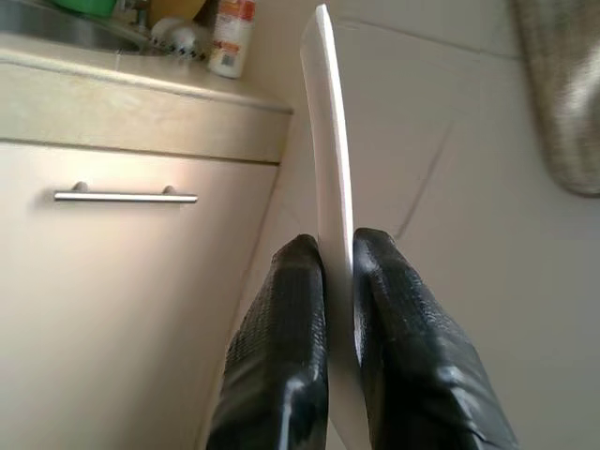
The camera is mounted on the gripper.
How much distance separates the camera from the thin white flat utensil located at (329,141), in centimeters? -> 8.0
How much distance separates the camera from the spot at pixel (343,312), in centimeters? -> 8.0
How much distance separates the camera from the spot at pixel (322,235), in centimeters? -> 8.0
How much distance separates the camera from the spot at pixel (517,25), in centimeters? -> 24.3
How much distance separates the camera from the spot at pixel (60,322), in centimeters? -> 46.6
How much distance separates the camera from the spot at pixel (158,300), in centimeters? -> 53.0
